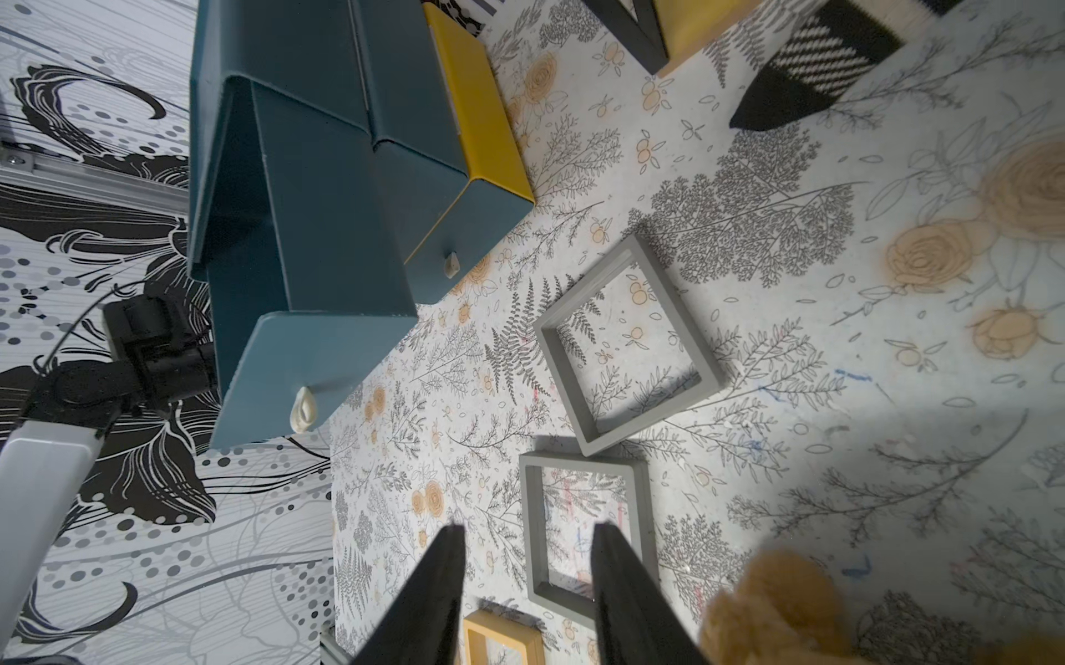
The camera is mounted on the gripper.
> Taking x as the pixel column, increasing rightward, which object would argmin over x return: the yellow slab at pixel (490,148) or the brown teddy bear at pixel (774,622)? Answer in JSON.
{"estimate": "the yellow slab"}
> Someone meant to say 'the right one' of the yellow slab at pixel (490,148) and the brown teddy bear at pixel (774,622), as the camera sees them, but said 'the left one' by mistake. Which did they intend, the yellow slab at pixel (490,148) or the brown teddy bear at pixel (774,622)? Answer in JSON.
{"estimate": "the brown teddy bear"}
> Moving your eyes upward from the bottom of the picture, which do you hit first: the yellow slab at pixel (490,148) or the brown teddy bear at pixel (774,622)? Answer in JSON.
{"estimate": "the brown teddy bear"}
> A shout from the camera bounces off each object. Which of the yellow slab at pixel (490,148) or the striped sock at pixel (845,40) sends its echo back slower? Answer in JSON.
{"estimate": "the yellow slab"}
